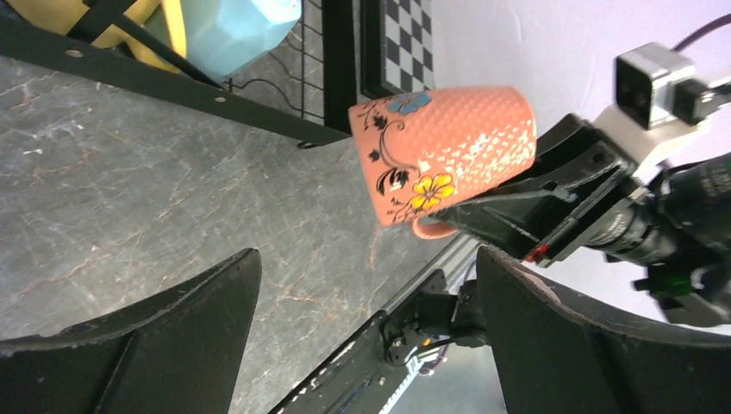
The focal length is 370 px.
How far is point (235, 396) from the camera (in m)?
0.346
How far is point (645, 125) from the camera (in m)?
0.236
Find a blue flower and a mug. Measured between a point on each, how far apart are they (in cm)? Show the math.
Blue flower: pixel (407, 103), depth ≈ 22.0 cm
Mug: pixel (445, 140), depth ≈ 20.8 cm
Offset across the image ≈ 3.1 cm
Depth offset = 22.0 - 20.8 = 1.2 cm
Distance = sqrt(offset across the image^2 + depth offset^2) = sqrt(3.1^2 + 1.2^2) = 3.3 cm
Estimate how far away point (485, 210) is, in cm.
26.3
